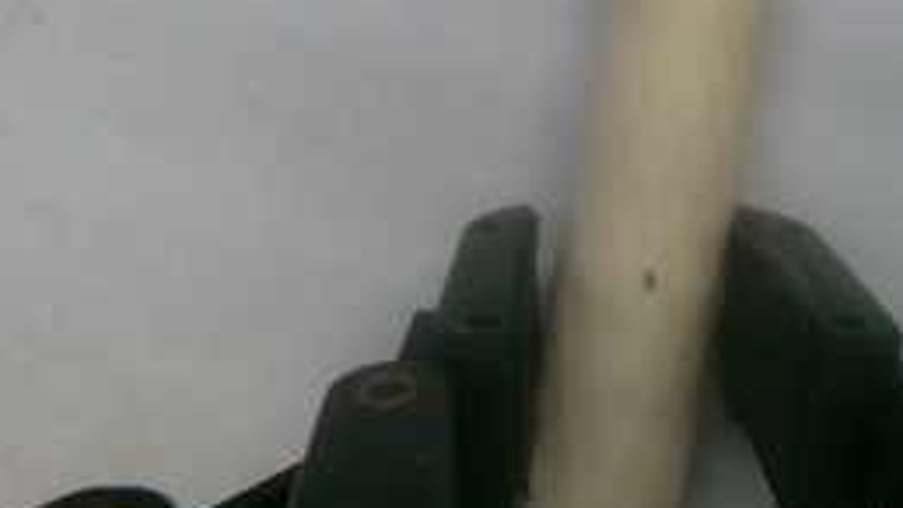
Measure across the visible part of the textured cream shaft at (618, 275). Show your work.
Actual size ≈ 1.9 cm
Endpoints: (562, 265), (717, 293)
Apparent size = √((717 - 562)² + (293 - 265)²) = 158 px
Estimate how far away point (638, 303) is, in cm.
8.6
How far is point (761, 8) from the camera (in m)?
0.097
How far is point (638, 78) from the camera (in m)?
0.092
